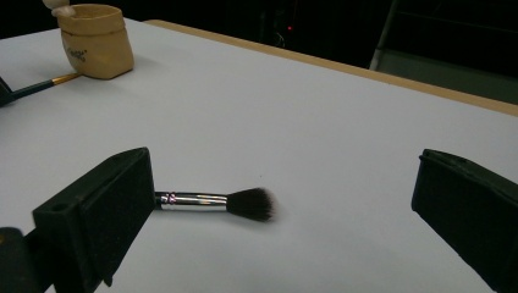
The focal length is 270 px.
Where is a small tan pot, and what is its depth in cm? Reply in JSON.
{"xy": [94, 33], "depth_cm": 31.5}
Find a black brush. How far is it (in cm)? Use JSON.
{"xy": [248, 204], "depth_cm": 17.6}
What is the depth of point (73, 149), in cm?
23.7
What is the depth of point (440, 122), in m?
0.299
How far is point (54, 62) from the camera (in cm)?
38.6
